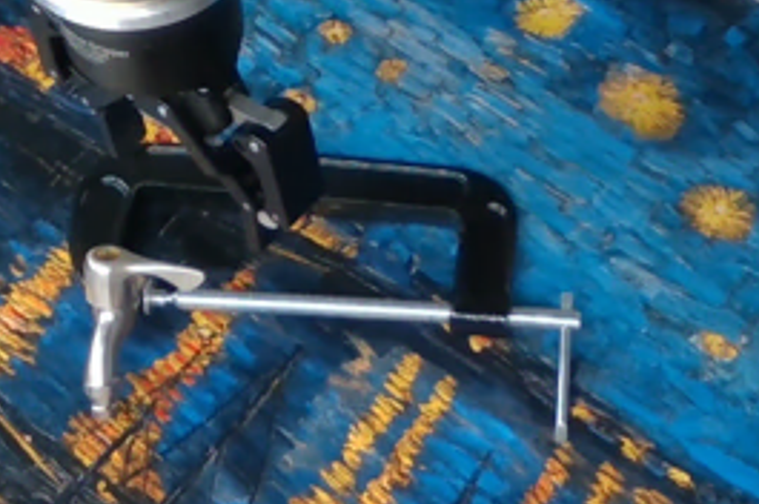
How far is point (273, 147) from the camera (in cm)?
53.8
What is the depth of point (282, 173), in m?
0.55
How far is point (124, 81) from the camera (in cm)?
51.9
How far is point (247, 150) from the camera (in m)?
0.54
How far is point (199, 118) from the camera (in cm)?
55.5
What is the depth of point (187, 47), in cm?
51.1
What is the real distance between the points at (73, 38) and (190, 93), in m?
0.05
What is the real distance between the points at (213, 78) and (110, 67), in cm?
4.2
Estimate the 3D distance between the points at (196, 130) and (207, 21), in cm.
6.4
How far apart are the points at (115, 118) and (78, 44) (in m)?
0.12
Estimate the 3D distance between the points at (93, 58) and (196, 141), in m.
0.06
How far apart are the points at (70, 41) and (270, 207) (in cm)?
10.7
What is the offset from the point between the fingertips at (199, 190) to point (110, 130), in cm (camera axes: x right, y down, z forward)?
-4.0, -2.8, -1.2
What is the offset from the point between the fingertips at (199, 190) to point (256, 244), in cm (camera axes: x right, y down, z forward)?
3.2, 2.8, -2.8
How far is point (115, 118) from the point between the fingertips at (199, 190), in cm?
5.1
